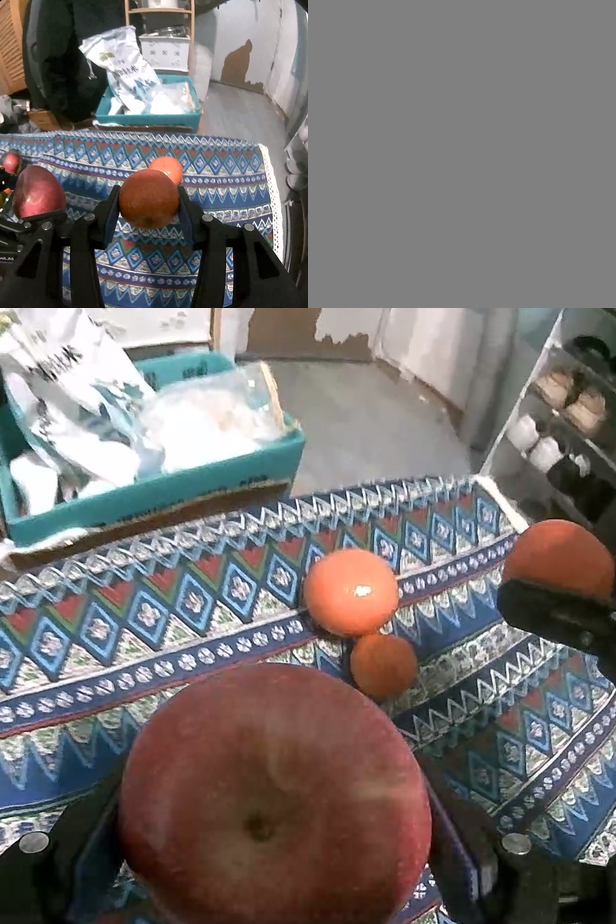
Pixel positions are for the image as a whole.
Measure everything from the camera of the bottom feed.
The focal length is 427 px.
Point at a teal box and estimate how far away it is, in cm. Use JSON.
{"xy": [151, 496], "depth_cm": 40.6}
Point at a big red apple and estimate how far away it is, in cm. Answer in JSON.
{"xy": [276, 812], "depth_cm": 7.3}
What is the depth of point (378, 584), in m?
0.284
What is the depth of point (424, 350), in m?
1.317
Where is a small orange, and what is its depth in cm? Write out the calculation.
Position in the image: (383, 665)
Edges: (372, 634), (395, 698)
Span in the image = sqrt((395 - 372)^2 + (698 - 634)^2) = 68 px
Actual span: about 4.5 cm
Depth = focal length * actual span / span in the image = 427 * 4.5 / 68 = 28.3 cm
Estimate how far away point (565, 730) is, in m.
0.302
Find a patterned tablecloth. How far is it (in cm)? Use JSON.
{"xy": [33, 691], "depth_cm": 24.7}
